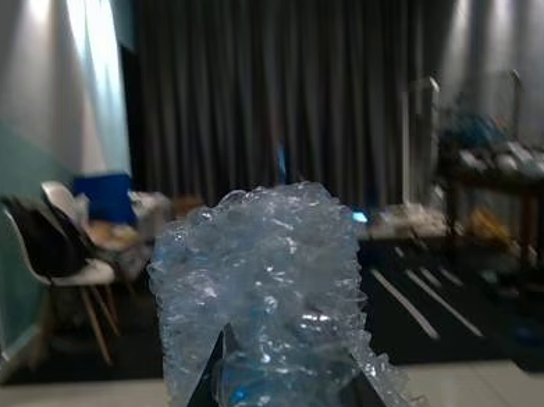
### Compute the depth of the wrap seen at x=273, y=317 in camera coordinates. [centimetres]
9.6 cm.

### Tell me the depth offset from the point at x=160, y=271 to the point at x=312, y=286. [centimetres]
-2.5 cm.

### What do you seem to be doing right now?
I seem to be handling a piece of bubble wrap with the gripper.

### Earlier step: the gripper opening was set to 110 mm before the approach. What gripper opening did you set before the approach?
110 mm

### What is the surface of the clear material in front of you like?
It is covered in raised, shiny air bubbles.

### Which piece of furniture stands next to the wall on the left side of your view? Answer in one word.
Chair

